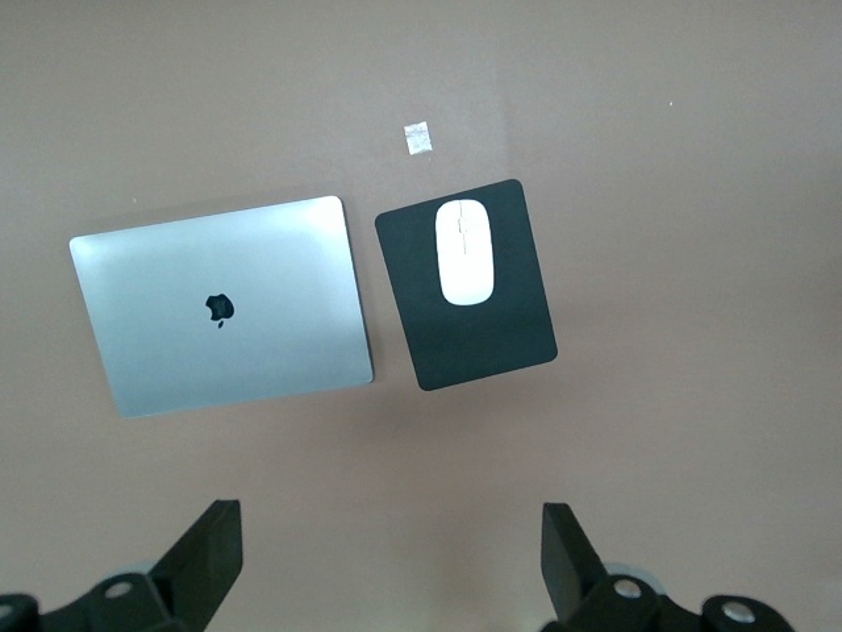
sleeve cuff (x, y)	no sleeve cuff in this image
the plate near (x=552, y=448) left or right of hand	no plate in this image
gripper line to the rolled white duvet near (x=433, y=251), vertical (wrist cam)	rolled white duvet not visible
delta to the mouse near (x=465, y=252) (gripper frame)	53 mm right / 103 mm up / 402 mm forward
